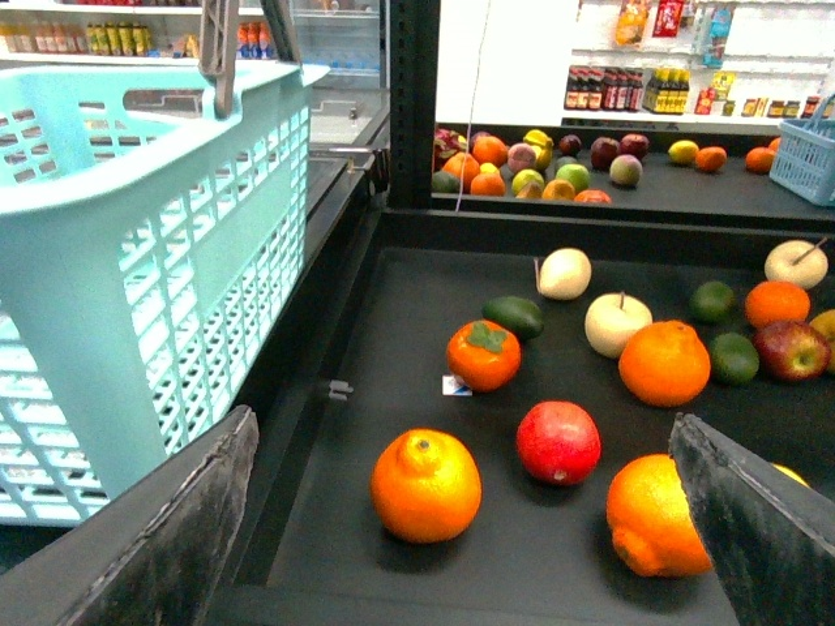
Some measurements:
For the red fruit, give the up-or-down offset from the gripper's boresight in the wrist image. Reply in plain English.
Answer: Shift 277mm down to line up.
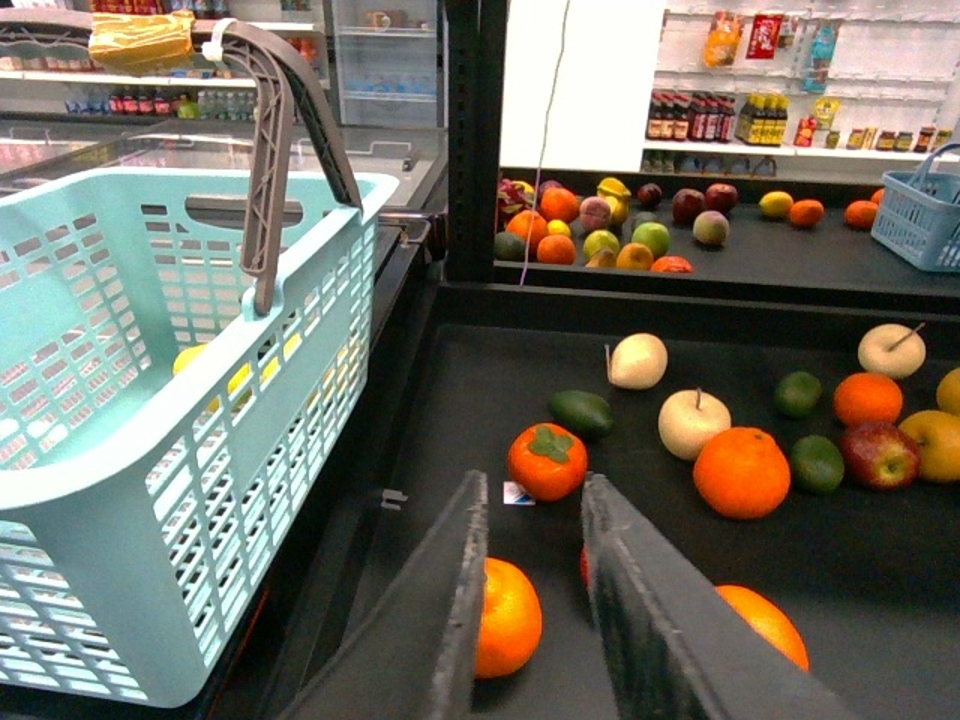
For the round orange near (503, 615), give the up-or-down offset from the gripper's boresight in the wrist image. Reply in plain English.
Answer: Shift 333mm down to line up.
